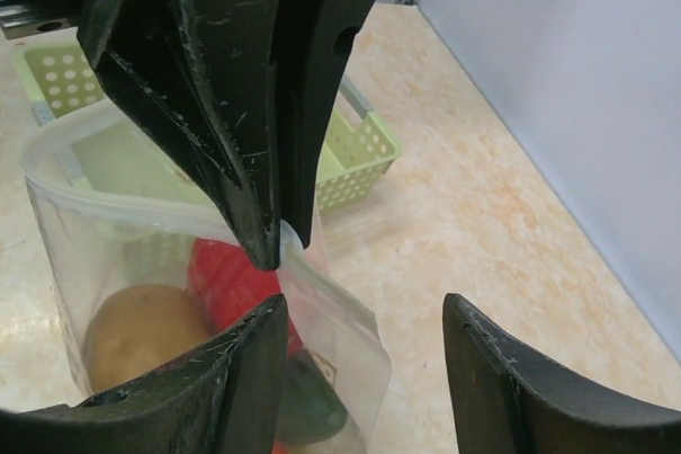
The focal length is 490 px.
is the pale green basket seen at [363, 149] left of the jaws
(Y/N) Y
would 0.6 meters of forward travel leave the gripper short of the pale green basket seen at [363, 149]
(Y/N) N
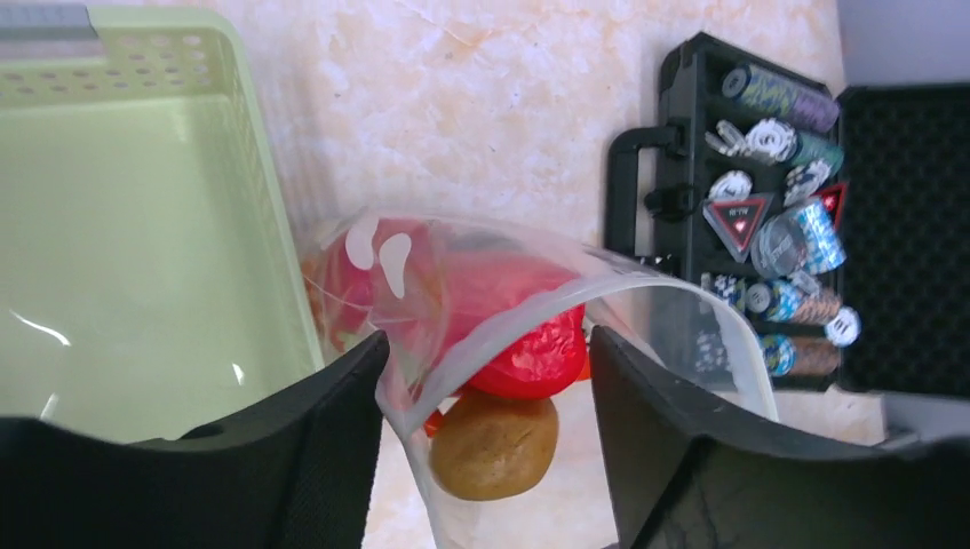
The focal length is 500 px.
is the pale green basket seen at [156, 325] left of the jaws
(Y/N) Y
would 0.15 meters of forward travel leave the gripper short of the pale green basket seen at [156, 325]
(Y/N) N
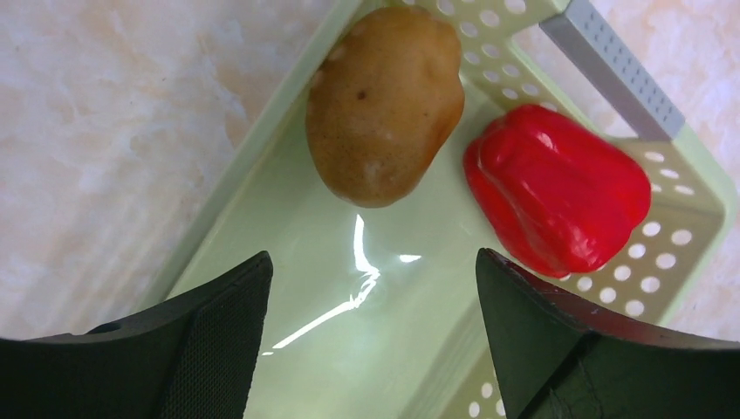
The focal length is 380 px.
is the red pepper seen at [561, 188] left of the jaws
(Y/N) N
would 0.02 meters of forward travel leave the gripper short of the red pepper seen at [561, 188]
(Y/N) Y
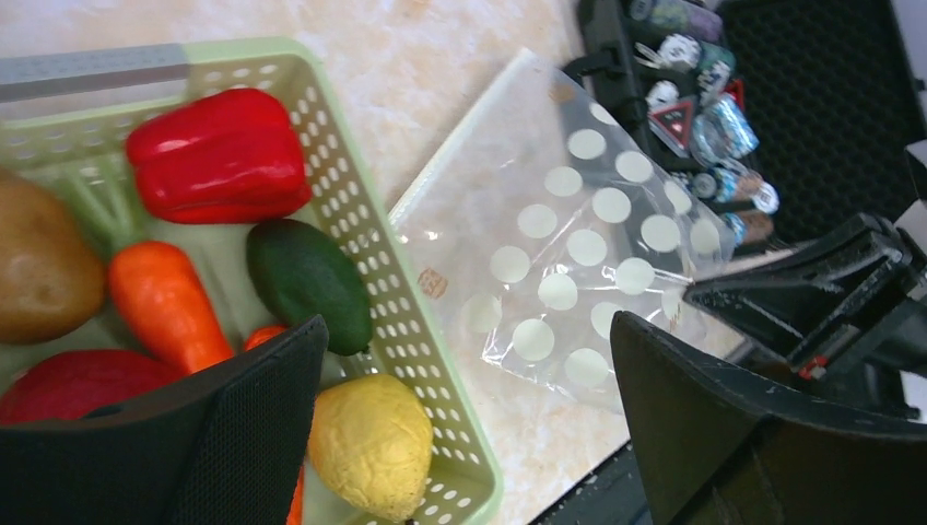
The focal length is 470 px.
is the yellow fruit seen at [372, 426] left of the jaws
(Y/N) Y
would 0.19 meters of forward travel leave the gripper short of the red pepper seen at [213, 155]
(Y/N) N
